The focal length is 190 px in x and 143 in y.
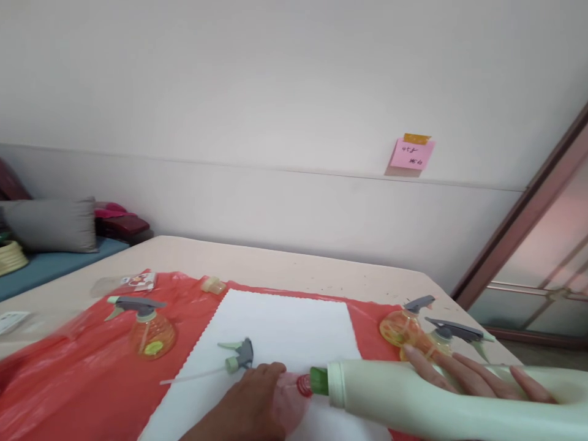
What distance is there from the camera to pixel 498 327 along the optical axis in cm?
116.9

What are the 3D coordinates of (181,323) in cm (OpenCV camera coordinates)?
(-28.4, 34.6, 45.9)

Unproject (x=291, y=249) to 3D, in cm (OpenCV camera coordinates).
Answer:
(-1.8, 18.9, 94.1)

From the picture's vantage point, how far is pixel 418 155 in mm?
783

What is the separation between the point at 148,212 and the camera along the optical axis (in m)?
0.952

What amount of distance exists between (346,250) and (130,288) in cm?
82.2

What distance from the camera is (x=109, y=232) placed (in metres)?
0.811

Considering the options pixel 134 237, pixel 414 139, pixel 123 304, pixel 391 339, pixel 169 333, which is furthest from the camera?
pixel 134 237

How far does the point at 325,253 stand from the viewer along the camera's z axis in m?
0.929

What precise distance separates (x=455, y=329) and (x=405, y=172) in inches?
27.01

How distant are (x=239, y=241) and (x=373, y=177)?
0.719 meters

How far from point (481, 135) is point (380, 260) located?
2.430 feet

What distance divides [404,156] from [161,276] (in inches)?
41.24

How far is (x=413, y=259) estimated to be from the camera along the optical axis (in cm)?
92.0

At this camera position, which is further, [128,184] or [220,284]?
[128,184]

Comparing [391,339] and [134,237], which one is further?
[134,237]

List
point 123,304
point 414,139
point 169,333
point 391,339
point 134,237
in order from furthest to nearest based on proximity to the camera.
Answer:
point 134,237, point 414,139, point 391,339, point 169,333, point 123,304

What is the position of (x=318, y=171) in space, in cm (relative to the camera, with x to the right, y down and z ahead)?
(10.2, -28.4, 85.0)

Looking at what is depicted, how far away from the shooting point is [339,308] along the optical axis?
0.597 m

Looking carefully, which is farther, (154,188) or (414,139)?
(154,188)

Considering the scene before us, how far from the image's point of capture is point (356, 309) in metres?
0.605

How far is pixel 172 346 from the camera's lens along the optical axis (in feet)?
1.298

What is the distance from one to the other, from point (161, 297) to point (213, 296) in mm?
147
